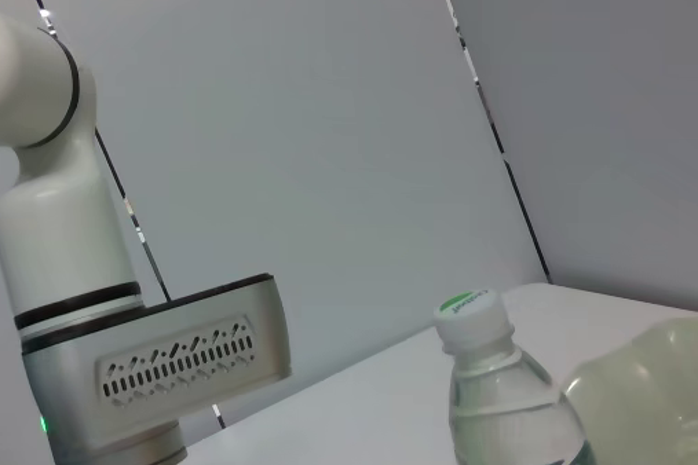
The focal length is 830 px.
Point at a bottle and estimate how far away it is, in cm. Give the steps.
Pixel: (511, 440)
Opposite edges: (455, 453), (574, 409)
Apparent size = √((574 − 455)² + (453 − 409)²) = 127 px
Real size ≈ 5.7 cm
Depth = focal length × real size / apparent size = 830 × 5.7 / 127 = 37.3 cm
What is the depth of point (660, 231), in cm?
73.3
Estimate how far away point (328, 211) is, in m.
0.903
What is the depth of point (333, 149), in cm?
89.9
